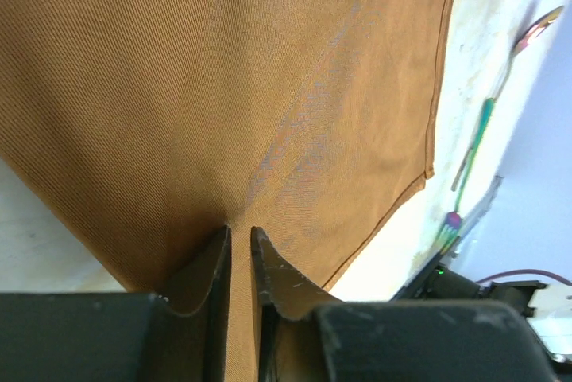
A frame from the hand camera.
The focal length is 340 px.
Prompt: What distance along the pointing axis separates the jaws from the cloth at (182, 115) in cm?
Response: 0.6 centimeters

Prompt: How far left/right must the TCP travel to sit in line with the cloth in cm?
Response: 1.8 centimeters left

